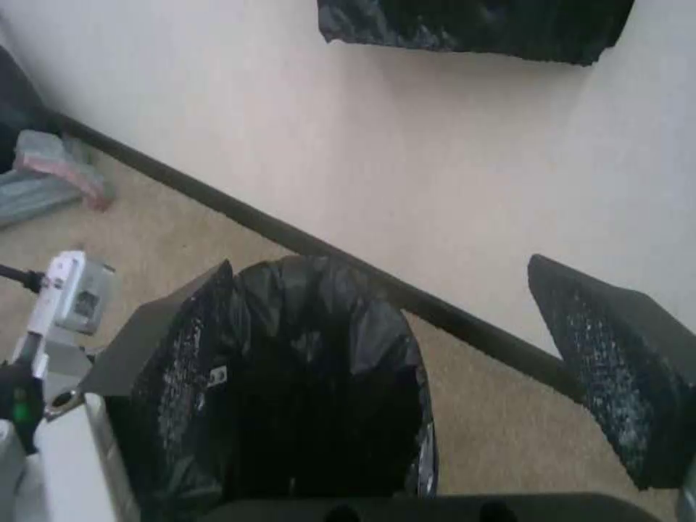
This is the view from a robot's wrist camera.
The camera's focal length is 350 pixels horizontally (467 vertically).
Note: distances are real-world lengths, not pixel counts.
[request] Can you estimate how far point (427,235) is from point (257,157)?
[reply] Just about 35.5 centimetres.
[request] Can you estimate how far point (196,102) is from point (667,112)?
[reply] Just about 73.4 centimetres.
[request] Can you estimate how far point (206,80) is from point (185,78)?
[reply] Just about 6.0 centimetres.
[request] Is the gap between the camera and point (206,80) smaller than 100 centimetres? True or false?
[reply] True.
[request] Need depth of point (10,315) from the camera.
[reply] Its depth is about 72.3 centimetres.
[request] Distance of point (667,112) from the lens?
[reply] 35.2 centimetres or so.
